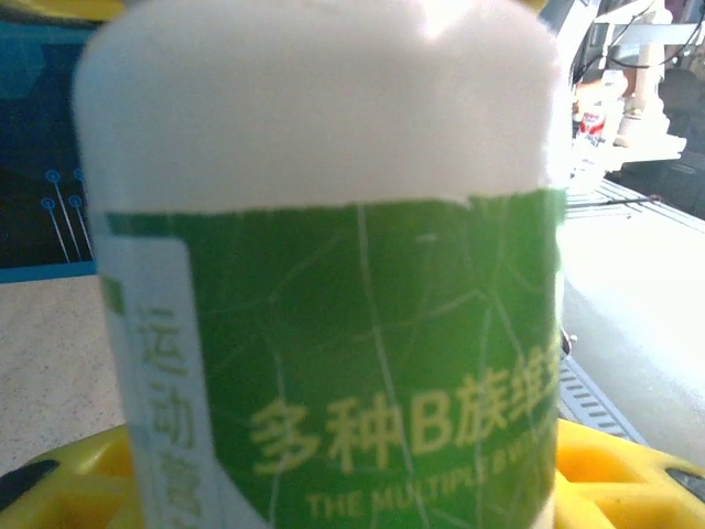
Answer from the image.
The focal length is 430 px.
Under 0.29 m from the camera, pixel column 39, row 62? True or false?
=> false
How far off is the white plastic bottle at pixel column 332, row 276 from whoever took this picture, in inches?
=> 1.7 in
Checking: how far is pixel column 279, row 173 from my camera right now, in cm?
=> 4.2 cm
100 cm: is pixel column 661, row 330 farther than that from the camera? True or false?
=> false
